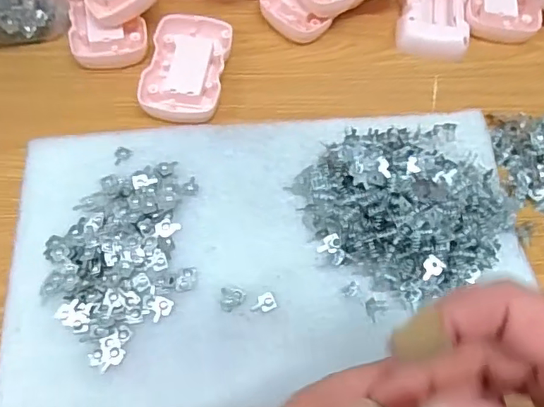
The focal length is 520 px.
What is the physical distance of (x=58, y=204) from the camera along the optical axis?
1.031 ft

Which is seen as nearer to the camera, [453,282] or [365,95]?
[453,282]

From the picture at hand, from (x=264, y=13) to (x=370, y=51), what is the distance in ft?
0.286

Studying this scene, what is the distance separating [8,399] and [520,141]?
0.353 m

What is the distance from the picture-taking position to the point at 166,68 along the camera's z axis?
1.237ft

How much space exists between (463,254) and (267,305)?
0.117 m

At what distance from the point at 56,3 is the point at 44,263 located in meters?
0.208

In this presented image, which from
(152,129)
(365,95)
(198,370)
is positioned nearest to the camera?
(198,370)

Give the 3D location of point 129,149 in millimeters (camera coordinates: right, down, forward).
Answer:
(-94, -35, 342)

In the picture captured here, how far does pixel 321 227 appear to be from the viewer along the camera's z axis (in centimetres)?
31.5

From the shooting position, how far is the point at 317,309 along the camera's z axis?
294 millimetres

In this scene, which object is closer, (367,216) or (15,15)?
(367,216)

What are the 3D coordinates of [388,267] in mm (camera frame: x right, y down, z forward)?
(66, 37, 300)

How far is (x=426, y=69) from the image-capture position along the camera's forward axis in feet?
1.343

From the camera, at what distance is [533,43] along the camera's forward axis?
43.3cm

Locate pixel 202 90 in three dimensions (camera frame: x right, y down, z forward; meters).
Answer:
(-0.049, -0.078, 0.366)

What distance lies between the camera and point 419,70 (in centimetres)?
41.0

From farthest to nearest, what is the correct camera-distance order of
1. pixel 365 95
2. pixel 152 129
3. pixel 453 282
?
pixel 365 95 > pixel 152 129 > pixel 453 282

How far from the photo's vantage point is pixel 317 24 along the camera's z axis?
0.408 metres

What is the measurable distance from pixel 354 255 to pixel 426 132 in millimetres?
110

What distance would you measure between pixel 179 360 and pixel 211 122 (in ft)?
0.545

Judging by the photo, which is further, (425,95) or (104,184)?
(425,95)

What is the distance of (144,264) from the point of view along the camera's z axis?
0.299 meters
